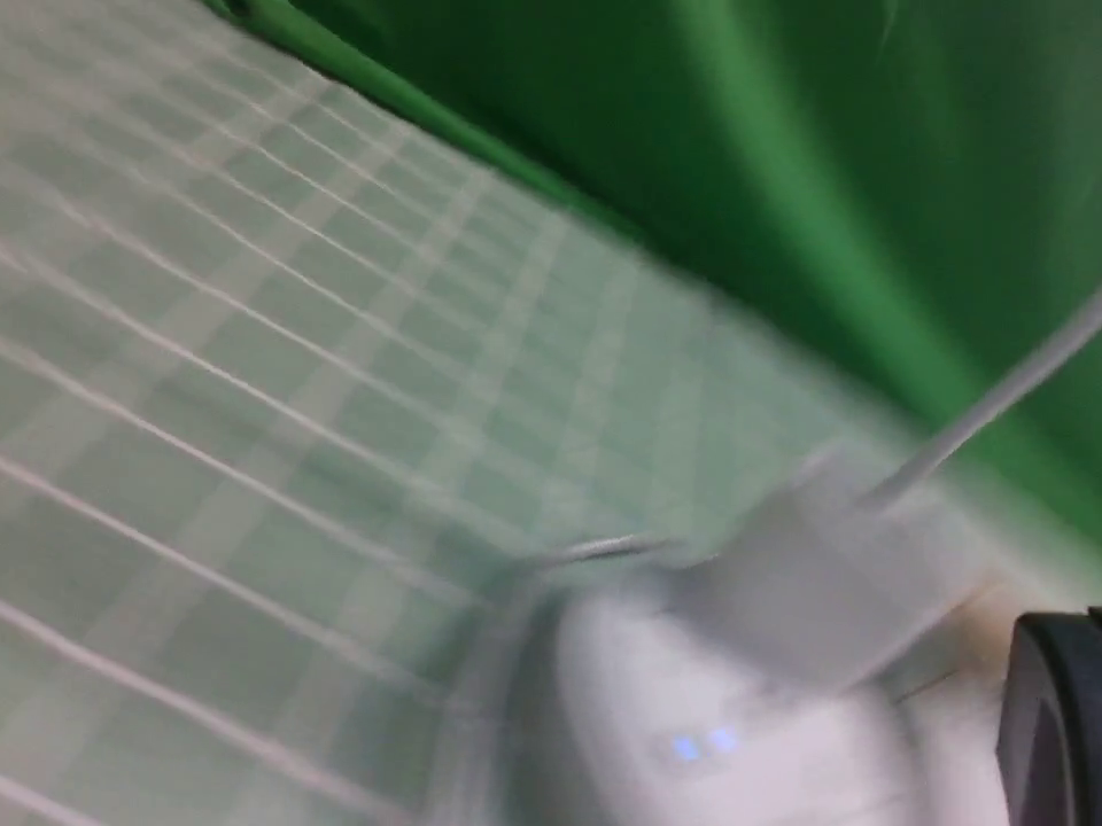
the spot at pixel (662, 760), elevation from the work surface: 2.8 centimeters
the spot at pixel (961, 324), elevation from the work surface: 9.8 centimeters
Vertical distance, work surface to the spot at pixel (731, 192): 7.5 centimeters
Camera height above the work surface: 20.7 centimeters
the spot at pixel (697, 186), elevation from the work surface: 6.5 centimeters
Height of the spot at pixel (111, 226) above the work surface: 0.0 centimeters
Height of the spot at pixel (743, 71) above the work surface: 13.4 centimeters
